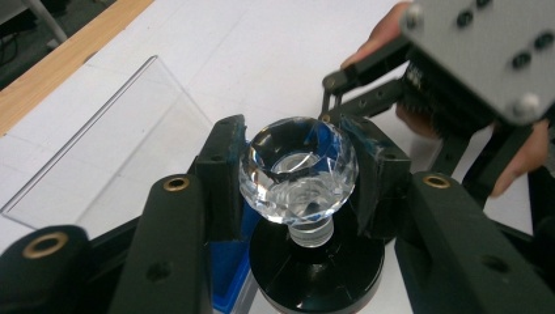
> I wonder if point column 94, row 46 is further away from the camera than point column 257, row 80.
yes
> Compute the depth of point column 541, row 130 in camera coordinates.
5.6 inches
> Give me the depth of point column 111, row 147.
7.8 inches
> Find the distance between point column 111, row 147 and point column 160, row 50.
8.6 inches
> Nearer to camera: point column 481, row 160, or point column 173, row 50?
point column 481, row 160
